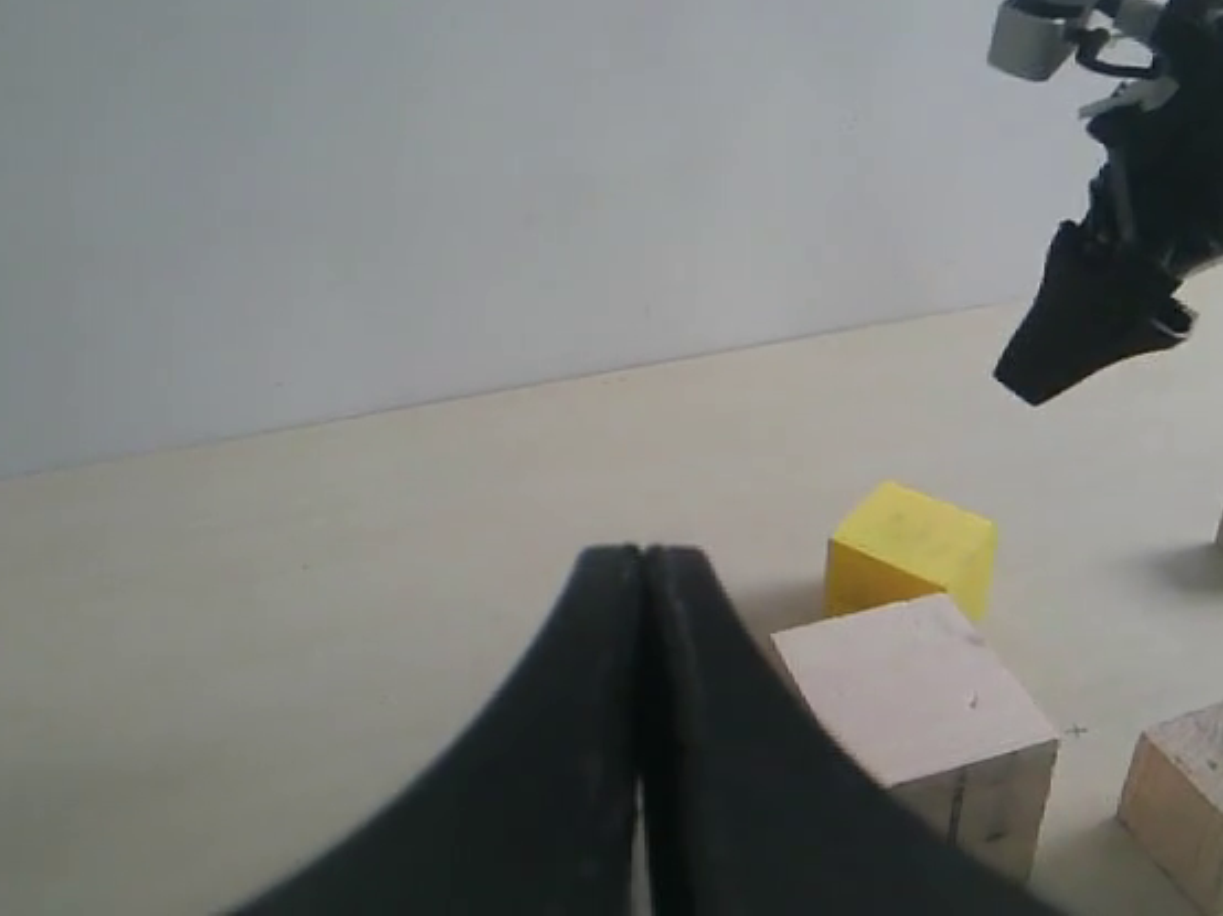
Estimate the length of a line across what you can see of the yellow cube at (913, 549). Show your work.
True span ~ 8.1 cm
Endpoints: (829, 547), (995, 552)
Span in pixels = sqrt((995 - 829)**2 + (552 - 547)**2) = 166 px
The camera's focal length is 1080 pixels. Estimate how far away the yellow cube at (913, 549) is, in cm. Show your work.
Depth = focal length * true span / span in pixels = 1080 * 8.1 / 166 = 52.7 cm
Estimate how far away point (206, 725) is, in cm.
50.3
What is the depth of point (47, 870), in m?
0.438
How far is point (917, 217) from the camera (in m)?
0.812
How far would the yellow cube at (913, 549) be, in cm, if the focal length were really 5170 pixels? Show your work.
Depth = focal length * true span / span in pixels = 5170 * 8.1 / 166 = 252.3 cm
